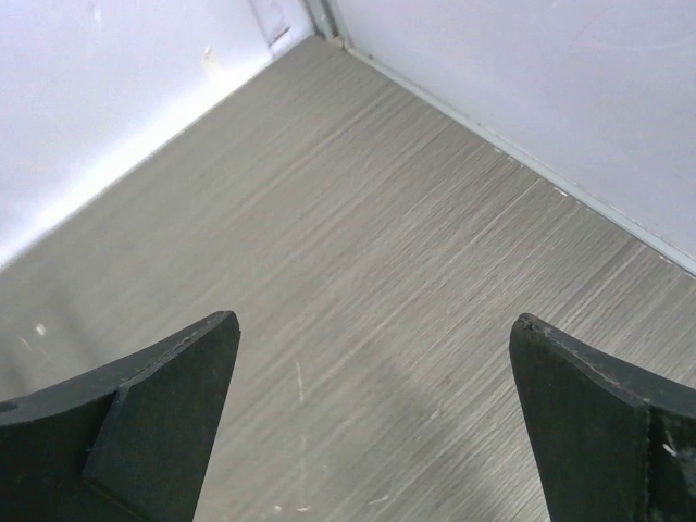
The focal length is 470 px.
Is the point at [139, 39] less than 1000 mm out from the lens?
Yes
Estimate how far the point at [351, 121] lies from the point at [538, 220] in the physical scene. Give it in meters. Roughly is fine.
0.20 m
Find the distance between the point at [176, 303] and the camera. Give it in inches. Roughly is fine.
16 in
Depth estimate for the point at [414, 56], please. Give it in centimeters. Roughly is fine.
44 cm
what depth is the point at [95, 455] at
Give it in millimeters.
79 mm
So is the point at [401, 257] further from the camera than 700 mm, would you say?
No
